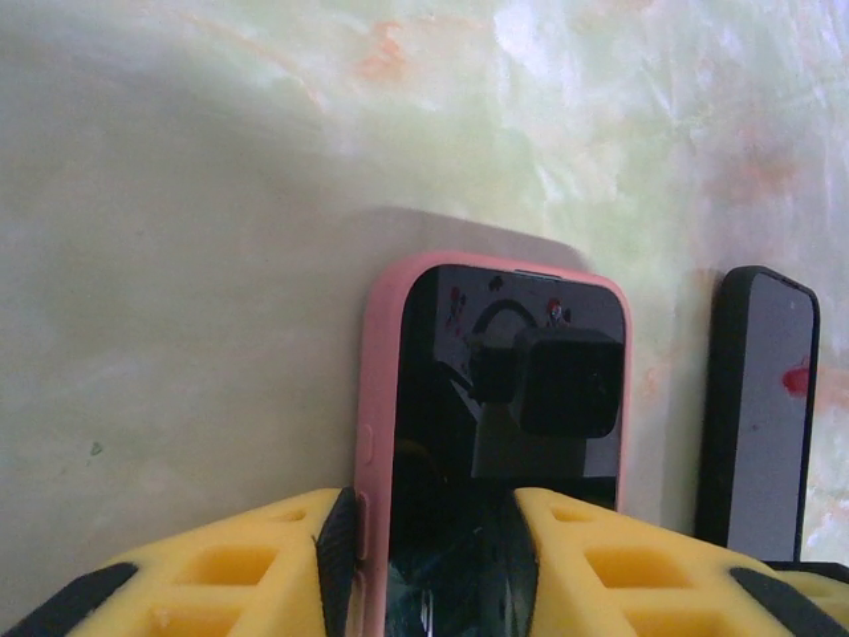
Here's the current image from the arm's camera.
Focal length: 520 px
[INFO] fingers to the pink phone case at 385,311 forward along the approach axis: 1.4 cm
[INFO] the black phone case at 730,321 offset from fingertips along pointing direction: 9.1 cm
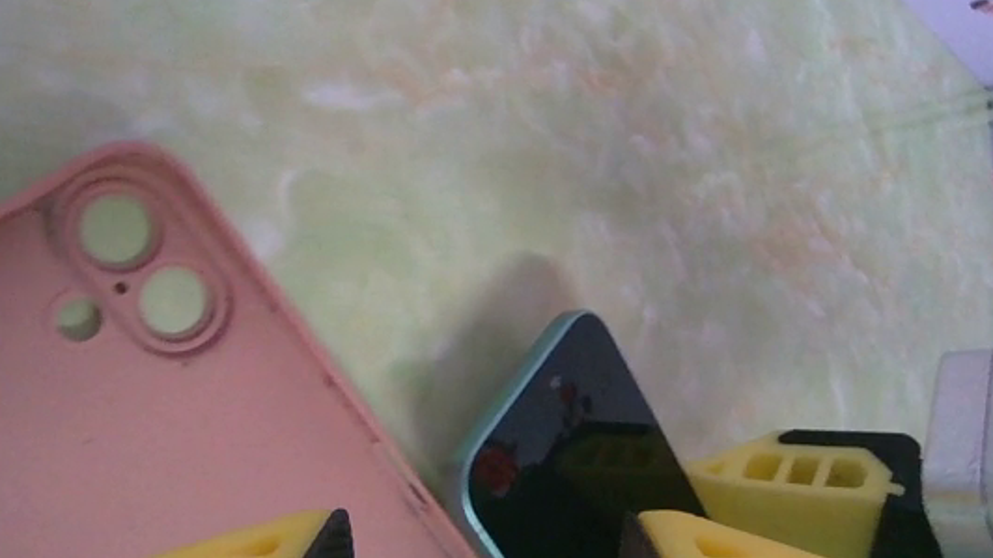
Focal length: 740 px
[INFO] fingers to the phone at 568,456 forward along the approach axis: 7.6 cm
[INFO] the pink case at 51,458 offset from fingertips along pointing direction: 2.8 cm
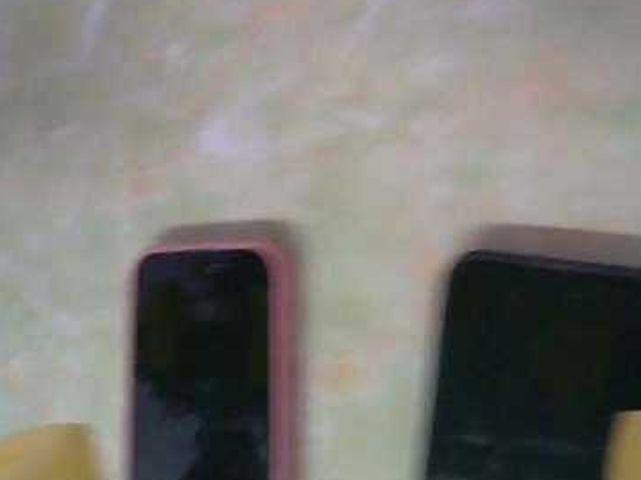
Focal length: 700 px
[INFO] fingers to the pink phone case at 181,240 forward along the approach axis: 18.2 cm
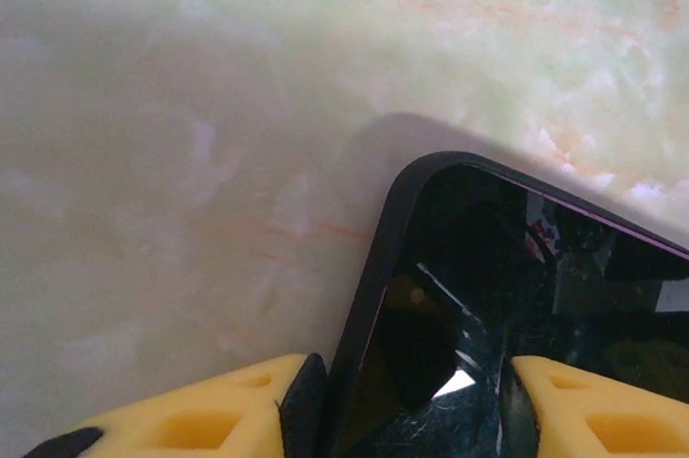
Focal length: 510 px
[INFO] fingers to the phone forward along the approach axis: 1.4 cm
